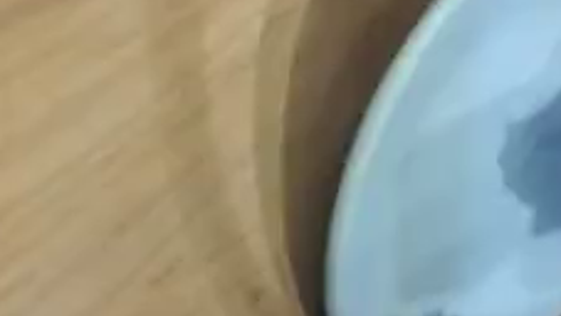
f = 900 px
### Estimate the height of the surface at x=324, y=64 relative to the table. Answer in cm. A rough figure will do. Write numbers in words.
Zero centimetres.

